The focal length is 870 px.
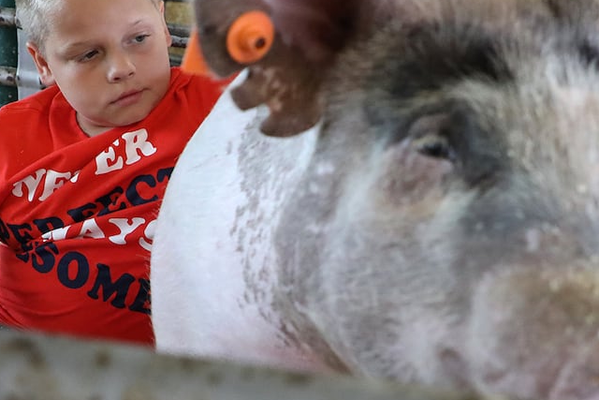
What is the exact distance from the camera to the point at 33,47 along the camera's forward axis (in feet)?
6.74

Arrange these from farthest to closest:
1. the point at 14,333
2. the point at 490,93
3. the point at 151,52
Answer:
1. the point at 151,52
2. the point at 490,93
3. the point at 14,333

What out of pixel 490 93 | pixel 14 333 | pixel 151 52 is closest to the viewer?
pixel 14 333

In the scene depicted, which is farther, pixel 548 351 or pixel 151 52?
pixel 151 52

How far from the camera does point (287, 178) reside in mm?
1254

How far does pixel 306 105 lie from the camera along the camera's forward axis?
117 cm

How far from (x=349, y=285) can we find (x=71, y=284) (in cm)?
101

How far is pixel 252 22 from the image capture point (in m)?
1.09

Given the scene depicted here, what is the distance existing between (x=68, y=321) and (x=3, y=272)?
0.23 meters

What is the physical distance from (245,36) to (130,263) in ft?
3.07

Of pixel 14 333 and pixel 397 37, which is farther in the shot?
pixel 397 37

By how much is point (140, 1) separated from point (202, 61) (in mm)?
775

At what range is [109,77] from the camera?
1.86 metres

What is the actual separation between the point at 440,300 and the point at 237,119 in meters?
0.63

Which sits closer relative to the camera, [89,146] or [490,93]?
[490,93]

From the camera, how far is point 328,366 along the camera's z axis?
1.34m

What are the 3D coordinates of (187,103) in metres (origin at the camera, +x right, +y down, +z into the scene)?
(-0.26, -0.22, 2.03)

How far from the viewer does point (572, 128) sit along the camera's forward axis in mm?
1030

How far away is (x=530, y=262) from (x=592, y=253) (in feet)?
0.22

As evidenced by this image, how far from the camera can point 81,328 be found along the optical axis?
1.96 m

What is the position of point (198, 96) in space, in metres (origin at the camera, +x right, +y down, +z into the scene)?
(-0.24, -0.24, 2.05)

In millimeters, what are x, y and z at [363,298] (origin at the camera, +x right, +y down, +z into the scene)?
(80, 124, 1078)

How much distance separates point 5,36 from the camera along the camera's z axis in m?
3.17
